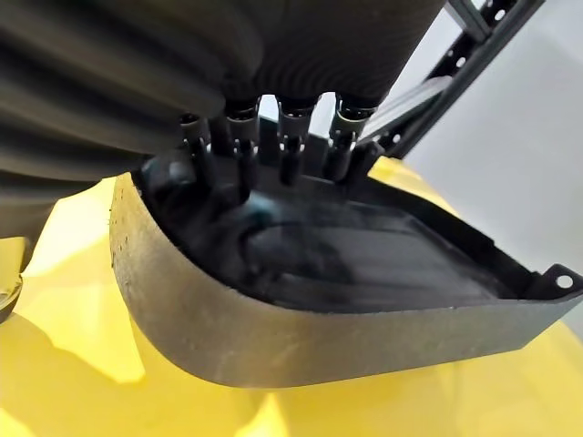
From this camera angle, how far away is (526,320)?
0.560ft

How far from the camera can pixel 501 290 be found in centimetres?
27.9

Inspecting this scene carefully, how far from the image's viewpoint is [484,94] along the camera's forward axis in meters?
0.625

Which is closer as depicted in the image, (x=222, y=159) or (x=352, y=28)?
(x=352, y=28)

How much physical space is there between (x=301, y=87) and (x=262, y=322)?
0.251 feet

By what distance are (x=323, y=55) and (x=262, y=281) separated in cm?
12.2

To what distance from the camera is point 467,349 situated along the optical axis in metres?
0.165

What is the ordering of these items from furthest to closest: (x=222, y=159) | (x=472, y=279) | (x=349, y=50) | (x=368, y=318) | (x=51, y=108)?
1. (x=472, y=279)
2. (x=222, y=159)
3. (x=368, y=318)
4. (x=349, y=50)
5. (x=51, y=108)

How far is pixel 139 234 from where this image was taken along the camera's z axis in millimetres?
113

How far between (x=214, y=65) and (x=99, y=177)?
4.0 cm

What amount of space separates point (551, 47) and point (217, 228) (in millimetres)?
753

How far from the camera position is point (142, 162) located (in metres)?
0.080

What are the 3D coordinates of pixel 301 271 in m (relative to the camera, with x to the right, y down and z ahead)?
(0.015, 0.026, 0.189)

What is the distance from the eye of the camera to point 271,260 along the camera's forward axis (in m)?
0.185

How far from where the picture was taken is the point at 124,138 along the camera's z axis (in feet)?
0.212

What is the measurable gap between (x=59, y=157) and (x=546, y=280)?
0.347 m

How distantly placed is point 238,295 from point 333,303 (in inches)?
3.83

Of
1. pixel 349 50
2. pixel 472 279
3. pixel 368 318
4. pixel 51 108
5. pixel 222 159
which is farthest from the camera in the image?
pixel 472 279

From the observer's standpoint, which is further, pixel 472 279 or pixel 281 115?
pixel 472 279

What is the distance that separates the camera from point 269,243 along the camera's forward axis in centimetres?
19.5

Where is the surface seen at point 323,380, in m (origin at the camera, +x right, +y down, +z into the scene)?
(0.020, 0.066, 0.128)

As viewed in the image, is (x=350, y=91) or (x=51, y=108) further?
(x=350, y=91)

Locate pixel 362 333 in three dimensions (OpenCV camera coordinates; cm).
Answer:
(3.4, 4.1, 11.6)
